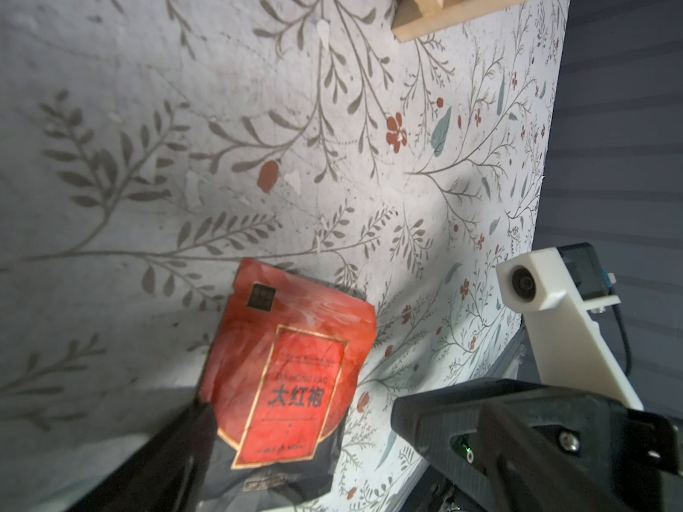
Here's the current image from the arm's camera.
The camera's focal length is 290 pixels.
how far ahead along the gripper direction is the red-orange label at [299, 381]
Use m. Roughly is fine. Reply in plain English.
For the fingertips to be even with the red-orange label at [299, 381], the arm must advance 0.02 meters.
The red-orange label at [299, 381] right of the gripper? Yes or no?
No.
